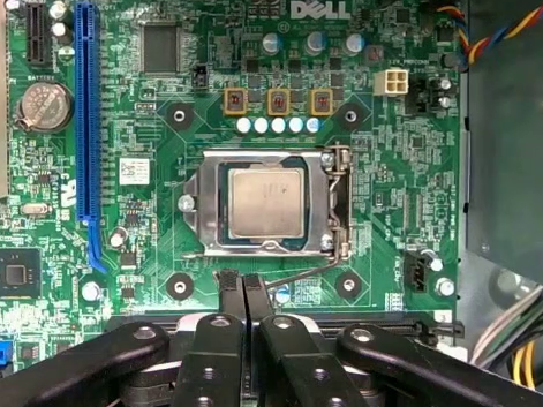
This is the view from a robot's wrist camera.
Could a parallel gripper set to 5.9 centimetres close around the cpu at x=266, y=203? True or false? True.
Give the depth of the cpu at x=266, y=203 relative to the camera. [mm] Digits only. 195
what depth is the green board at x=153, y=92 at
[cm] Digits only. 19.9
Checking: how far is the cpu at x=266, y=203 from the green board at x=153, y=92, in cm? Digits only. 6.8
